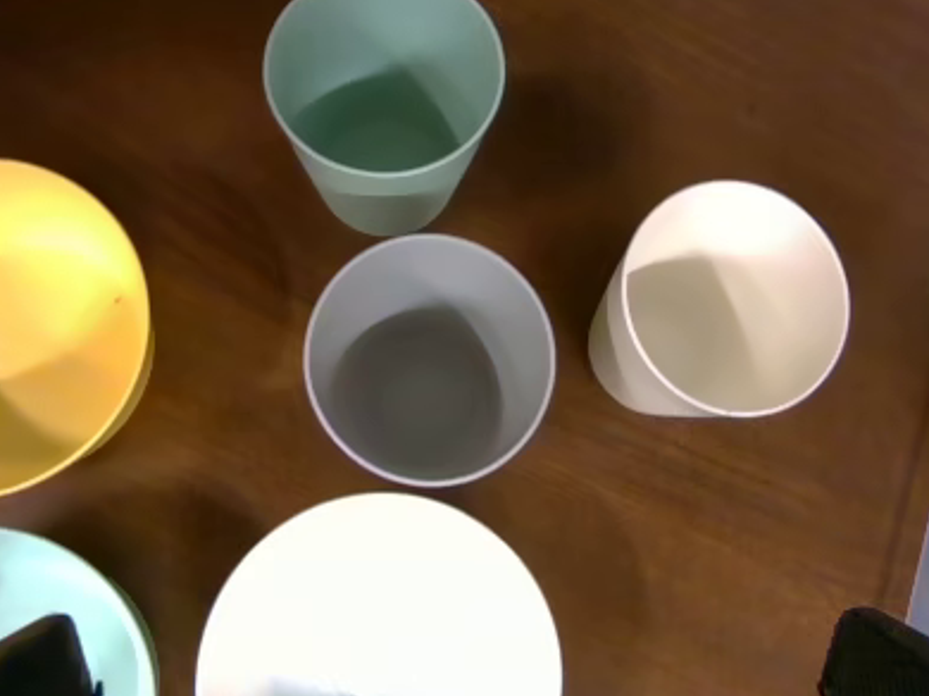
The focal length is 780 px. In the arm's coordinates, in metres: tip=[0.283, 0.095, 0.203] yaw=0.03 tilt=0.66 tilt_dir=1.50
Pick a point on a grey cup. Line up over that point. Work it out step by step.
Grey cup: pixel (429, 392)
Going straight down, the gripper lands at: (420, 575)
Offset right in the image ≈ 0.002 m
Offset up in the image ≈ 0.072 m
Image right, in the arm's axes = (cos(yaw), sin(yaw)) = (cos(0.03), sin(0.03)) = (1.000, 0.030)
Image up, in the arm's axes = (-sin(yaw), cos(yaw)) = (-0.030, 1.000)
Move = offset right × image right + offset up × image up = 0.002 × (1.000, 0.030) + 0.072 × (-0.030, 1.000) = (0.000, 0.072) m
New position = tip + move = (0.283, 0.095) + (0.000, 0.072) = (0.283, 0.167) m
Distance to move = √(0.000² + 0.072²) = 0.072 m
Already lined up (within 0.02 m)? 0.072 ≥ 0.02, so no
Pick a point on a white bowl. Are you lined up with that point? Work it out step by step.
White bowl: pixel (382, 666)
Going straight down, the gripper lands at: (420, 575)
Offset right in the image ≈ -0.013 m
Offset up in the image ≈ -0.034 m
Image right, in the arm's axes = (cos(yaw), sin(yaw)) = (cos(0.03), sin(0.03)) = (1.000, 0.030)
Image up, in the arm's axes = (-sin(yaw), cos(yaw)) = (-0.030, 1.000)
Move = offset right × image right + offset up × image up = -0.013 × (1.000, 0.030) + (-0.034) × (-0.030, 1.000) = (-0.012, -0.034) m
New position = tip + move = (0.283, 0.095) + (-0.012, -0.034) = (0.271, 0.061) m
Distance to move = √((-0.012)² + (-0.034)²) = 0.036 m
Lined up (within 0.02 m)? 0.036 ≥ 0.02, so no
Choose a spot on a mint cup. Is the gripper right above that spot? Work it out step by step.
Mint cup: pixel (384, 94)
Going straight down, the gripper lands at: (420, 575)
Offset right in the image ≈ -0.019 m
Offset up in the image ≈ 0.189 m
Image right, in the arm's axes = (cos(yaw), sin(yaw)) = (cos(0.03), sin(0.03)) = (1.000, 0.030)
Image up, in the arm's axes = (-sin(yaw), cos(yaw)) = (-0.030, 1.000)
Move = offset right × image right + offset up × image up = -0.019 × (1.000, 0.030) + 0.189 × (-0.030, 1.000) = (-0.025, 0.188) m
New position = tip + move = (0.283, 0.095) + (-0.025, 0.188) = (0.258, 0.283) m
Distance to move = √((-0.025)² + 0.188²) = 0.190 m
Lined up (within 0.02 m)? 0.190 ≥ 0.02, so no
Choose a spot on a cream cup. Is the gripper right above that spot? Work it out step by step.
Cream cup: pixel (727, 296)
Going straight down, the gripper lands at: (420, 575)
Offset right in the image ≈ 0.119 m
Offset up in the image ≈ 0.109 m
Image right, in the arm's axes = (cos(yaw), sin(yaw)) = (cos(0.03), sin(0.03)) = (1.000, 0.030)
Image up, in the arm's axes = (-sin(yaw), cos(yaw)) = (-0.030, 1.000)
Move = offset right × image right + offset up × image up = 0.119 × (1.000, 0.030) + 0.109 × (-0.030, 1.000) = (0.116, 0.113) m
New position = tip + move = (0.283, 0.095) + (0.116, 0.113) = (0.399, 0.208) m
Distance to move = √(0.116² + 0.113²) = 0.162 m
Lined up (within 0.02 m)? 0.162 ≥ 0.02, so no
